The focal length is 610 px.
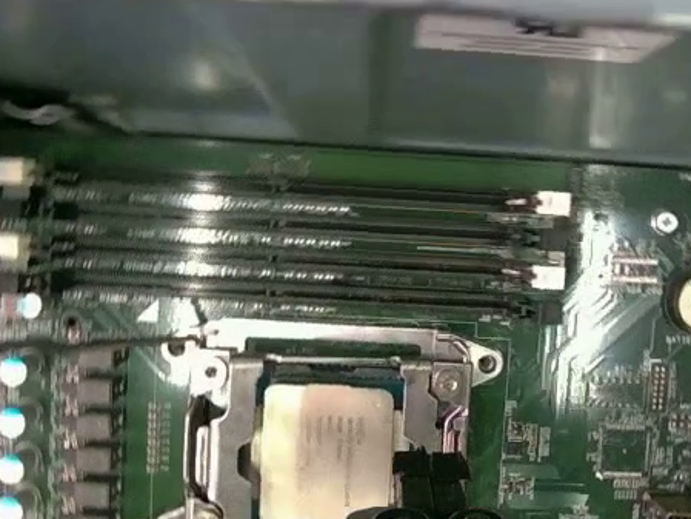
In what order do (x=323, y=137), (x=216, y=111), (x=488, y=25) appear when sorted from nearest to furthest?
1. (x=488, y=25)
2. (x=216, y=111)
3. (x=323, y=137)

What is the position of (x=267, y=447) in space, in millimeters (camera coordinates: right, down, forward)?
(-23, 55, 183)

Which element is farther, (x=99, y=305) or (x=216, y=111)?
(x=99, y=305)

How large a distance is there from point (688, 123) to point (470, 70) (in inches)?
2.30

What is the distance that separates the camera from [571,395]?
187mm

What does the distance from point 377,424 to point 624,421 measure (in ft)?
0.257

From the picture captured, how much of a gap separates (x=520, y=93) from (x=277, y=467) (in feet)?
0.429

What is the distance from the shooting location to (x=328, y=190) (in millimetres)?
183

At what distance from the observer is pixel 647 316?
0.184 meters

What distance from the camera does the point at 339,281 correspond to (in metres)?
0.186

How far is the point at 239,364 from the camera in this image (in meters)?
0.182

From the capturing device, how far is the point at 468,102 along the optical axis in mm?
114

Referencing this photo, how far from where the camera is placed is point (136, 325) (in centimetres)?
19.0

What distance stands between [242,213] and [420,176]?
5.5cm

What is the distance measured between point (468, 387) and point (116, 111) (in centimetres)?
12.8

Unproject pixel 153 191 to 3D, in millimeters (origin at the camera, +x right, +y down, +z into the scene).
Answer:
(-57, -20, 186)

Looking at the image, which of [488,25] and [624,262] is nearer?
[488,25]

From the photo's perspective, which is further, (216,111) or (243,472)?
(243,472)

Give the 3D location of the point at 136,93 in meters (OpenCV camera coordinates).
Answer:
(-0.047, -0.037, 0.139)

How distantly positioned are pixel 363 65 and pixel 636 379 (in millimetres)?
145

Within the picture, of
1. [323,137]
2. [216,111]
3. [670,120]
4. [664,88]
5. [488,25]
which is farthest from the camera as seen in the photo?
[323,137]

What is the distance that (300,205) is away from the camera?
184mm

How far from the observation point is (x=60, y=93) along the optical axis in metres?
0.149
